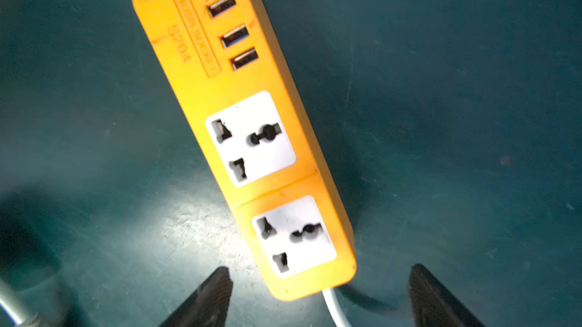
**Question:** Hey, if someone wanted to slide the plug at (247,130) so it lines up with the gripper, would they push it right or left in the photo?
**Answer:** right

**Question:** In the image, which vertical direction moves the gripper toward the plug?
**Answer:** up

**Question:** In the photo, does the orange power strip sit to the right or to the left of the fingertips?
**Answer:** left

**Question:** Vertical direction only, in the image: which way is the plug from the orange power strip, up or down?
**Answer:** down

